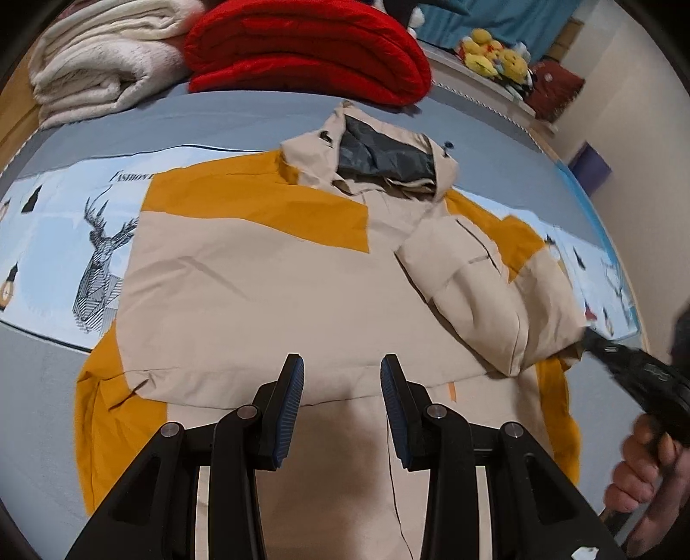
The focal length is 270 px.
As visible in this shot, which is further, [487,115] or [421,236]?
[487,115]

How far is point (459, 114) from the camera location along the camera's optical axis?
2.209ft

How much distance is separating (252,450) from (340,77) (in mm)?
642

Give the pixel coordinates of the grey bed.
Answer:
(39,387)

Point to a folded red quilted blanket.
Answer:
[311,47]

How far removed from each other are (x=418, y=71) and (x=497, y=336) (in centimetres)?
56.8

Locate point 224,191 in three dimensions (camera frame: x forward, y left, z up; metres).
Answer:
(0.258, 0.133, 0.113)

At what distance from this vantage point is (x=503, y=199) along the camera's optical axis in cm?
46.7

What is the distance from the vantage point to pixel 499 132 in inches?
28.55

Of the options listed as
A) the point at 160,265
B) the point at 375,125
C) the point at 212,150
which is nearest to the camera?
the point at 160,265

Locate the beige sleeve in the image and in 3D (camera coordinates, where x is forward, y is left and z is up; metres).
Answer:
(487, 297), at (0.249, -0.151, -0.004)

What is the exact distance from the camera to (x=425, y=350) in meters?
0.259

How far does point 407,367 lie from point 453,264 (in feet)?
0.385

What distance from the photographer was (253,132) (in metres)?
0.364

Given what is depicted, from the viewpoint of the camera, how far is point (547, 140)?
92.0cm

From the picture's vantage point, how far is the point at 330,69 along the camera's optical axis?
419mm

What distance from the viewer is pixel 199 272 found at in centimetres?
22.3

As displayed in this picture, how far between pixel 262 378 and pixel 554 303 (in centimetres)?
32.2

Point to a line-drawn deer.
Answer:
(97,254)

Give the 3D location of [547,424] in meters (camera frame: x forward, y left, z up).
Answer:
(0.246, -0.278, -0.180)

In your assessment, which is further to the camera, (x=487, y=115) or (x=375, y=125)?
(x=487, y=115)
